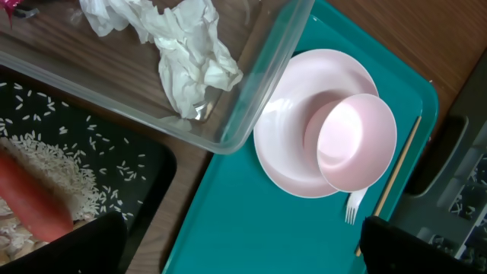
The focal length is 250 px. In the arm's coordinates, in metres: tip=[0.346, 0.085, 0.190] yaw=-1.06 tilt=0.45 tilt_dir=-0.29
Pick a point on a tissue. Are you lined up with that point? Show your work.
Tissue: at (198, 65)
Spot straight below the gripper: (186, 141)
Gap right in the picture ≈ 0.013 m
Gap up in the picture ≈ 0.083 m
Picture right, in the arm's axes = (cos(yaw), sin(yaw)) = (cos(-1.06), sin(-1.06)) = (0.489, -0.872)
Picture up, in the arm's axes = (-sin(yaw), cos(yaw)) = (0.872, 0.489)
Move = gap right · picture right + gap up · picture up = 0.013 · (0.489, -0.872) + 0.083 · (0.872, 0.489) = (0.079, 0.029) m
Target = tip + move = (0.346, 0.085) + (0.079, 0.029) = (0.425, 0.114) m
Length of the move = √(0.079² + 0.029²) = 0.084 m
Lined up (within 0.02 m)? 0.084 ≥ 0.02, so no
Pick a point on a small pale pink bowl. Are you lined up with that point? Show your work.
Small pale pink bowl: at (351, 147)
Spot straight below the gripper: (186, 141)
Gap right in the picture ≈ 0.225 m
Gap up in the picture ≈ -0.015 m
Picture right, in the arm's axes = (cos(yaw), sin(yaw)) = (cos(-1.06), sin(-1.06)) = (0.489, -0.872)
Picture up, in the arm's axes = (-sin(yaw), cos(yaw)) = (0.872, 0.489)
Move = gap right · picture right + gap up · picture up = 0.225 · (0.489, -0.872) + (-0.015) · (0.872, 0.489) = (0.097, -0.204) m
Target = tip + move = (0.346, 0.085) + (0.097, -0.204) = (0.443, -0.119) m
Length of the move = √(0.097² + (-0.204)²) = 0.226 m
Lined up (within 0.02 m)? 0.226 ≥ 0.02, so no
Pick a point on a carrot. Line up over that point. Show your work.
Carrot: at (42, 214)
Spot straight below the gripper: (186, 141)
Gap right in the picture ≈ -0.133 m
Gap up in the picture ≈ -0.058 m
Picture right, in the arm's axes = (cos(yaw), sin(yaw)) = (cos(-1.06), sin(-1.06)) = (0.489, -0.872)
Picture up, in the arm's axes = (-sin(yaw), cos(yaw)) = (0.872, 0.489)
Move = gap right · picture right + gap up · picture up = -0.133 · (0.489, -0.872) + (-0.058) · (0.872, 0.489) = (-0.116, 0.088) m
Target = tip + move = (0.346, 0.085) + (-0.116, 0.088) = (0.230, 0.173) m
Length of the move = √((-0.116)² + 0.088²) = 0.146 m
Lined up before the move (within 0.02 m)? 0.146 ≥ 0.02, so no
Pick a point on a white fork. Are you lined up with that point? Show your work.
White fork: at (352, 205)
Spot straight below the gripper: (186, 141)
Gap right in the picture ≈ 0.237 m
Gap up in the picture ≈ -0.104 m
Picture right, in the arm's axes = (cos(yaw), sin(yaw)) = (cos(-1.06), sin(-1.06)) = (0.489, -0.872)
Picture up, in the arm's axes = (-sin(yaw), cos(yaw)) = (0.872, 0.489)
Move = gap right · picture right + gap up · picture up = 0.237 · (0.489, -0.872) + (-0.104) · (0.872, 0.489) = (0.025, -0.258) m
Target = tip + move = (0.346, 0.085) + (0.025, -0.258) = (0.371, -0.173) m
Length of the move = √(0.025² + (-0.258)²) = 0.259 m
Lined up (within 0.02 m)? 0.259 ≥ 0.02, so no
